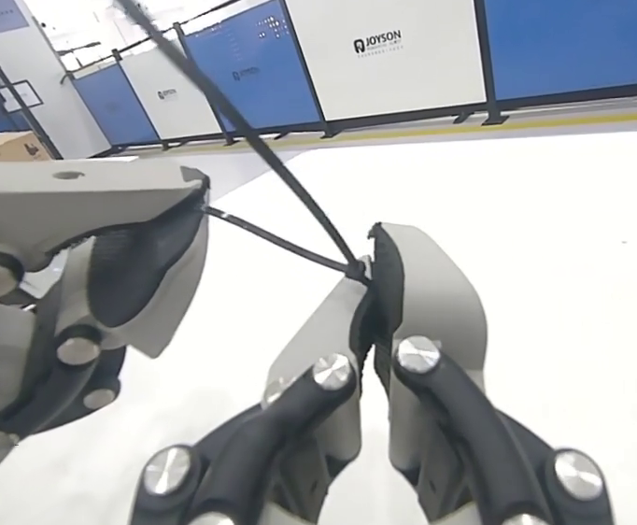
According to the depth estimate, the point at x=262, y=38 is 2.7 m from the camera.
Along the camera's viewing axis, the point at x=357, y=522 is 0.2 m out.
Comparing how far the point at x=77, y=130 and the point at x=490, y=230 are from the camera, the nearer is the point at x=490, y=230.
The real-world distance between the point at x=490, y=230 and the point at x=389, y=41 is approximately 2.2 m.
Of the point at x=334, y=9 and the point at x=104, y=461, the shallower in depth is the point at x=104, y=461.
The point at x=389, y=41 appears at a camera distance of 2.2 m.
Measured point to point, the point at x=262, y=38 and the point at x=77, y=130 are 2.2 m apart.
